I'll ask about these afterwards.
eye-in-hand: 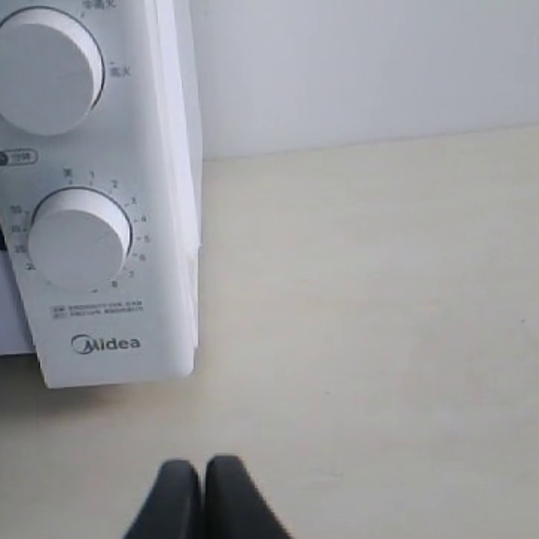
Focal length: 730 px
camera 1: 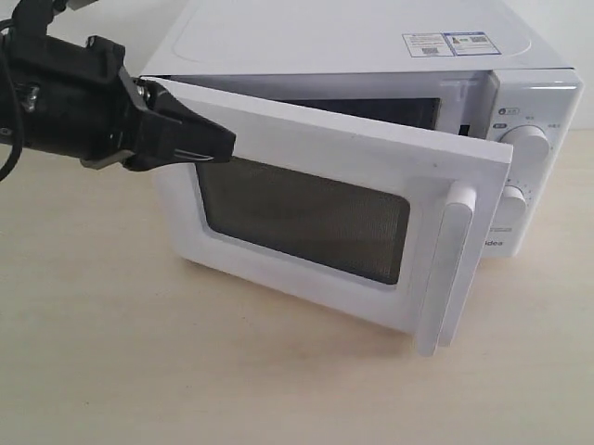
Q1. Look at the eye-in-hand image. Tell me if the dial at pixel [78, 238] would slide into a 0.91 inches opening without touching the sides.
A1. no

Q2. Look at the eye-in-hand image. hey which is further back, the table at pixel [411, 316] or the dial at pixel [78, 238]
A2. table

